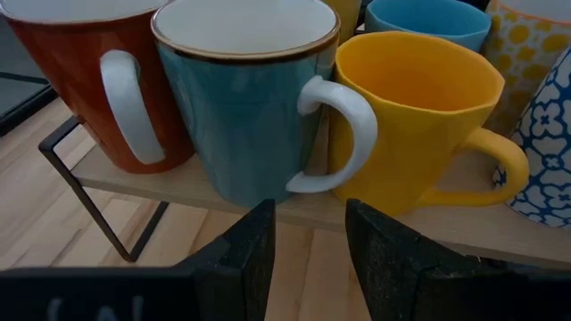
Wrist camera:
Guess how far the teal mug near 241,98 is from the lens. Somewhere near 12.8 cm.
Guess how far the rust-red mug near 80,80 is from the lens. Somewhere near 15.4 cm.
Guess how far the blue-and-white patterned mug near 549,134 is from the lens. Somewhere near 17.3 cm.
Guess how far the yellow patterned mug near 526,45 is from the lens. Somewhere near 19.9 cm.
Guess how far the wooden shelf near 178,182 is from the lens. Somewhere near 22.2 cm.
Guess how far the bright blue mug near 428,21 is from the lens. Somewhere near 23.4 cm.
